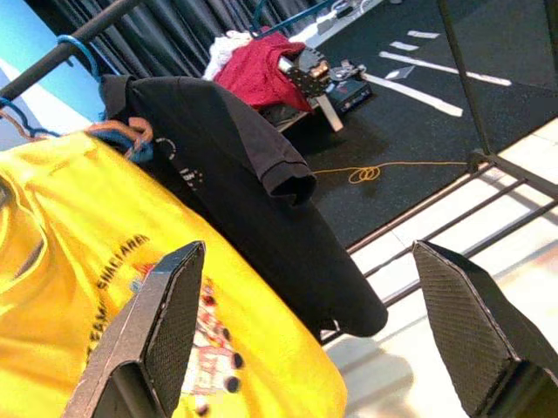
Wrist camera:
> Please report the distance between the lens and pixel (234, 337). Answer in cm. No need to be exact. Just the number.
46
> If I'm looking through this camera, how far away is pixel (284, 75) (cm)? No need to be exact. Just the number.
148
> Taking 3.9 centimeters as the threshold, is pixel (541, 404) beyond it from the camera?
yes
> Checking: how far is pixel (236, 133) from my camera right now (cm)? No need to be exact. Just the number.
42
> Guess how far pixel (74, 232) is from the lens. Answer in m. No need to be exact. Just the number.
0.38
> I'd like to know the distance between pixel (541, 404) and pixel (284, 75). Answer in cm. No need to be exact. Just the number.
152
